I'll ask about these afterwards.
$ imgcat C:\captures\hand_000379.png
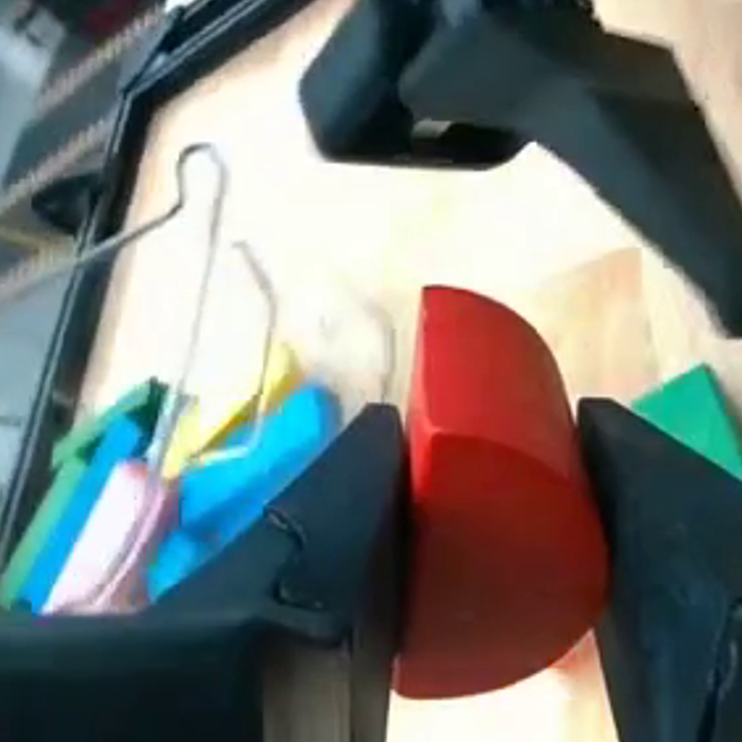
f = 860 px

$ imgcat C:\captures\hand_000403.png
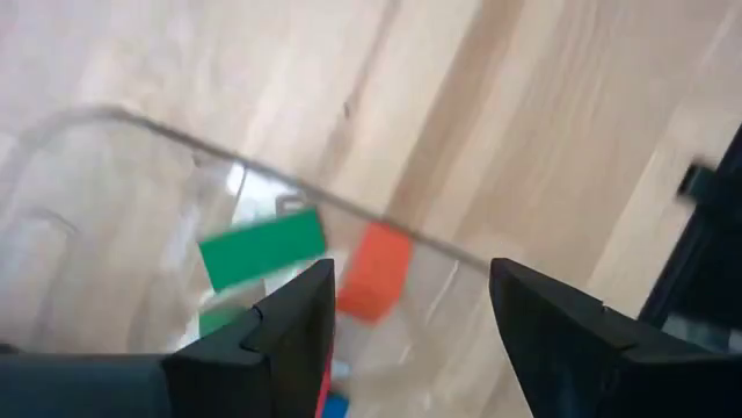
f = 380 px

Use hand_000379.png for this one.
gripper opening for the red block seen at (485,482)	0.7 inches
